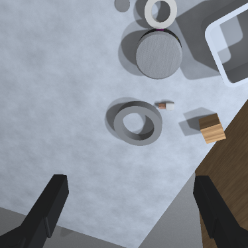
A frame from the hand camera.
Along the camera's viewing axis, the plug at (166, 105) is 45 centimeters out.
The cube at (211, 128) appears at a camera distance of 43 centimeters.
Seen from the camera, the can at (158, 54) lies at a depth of 37 centimeters.
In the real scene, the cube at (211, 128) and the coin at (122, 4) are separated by 29 centimeters, point to point.
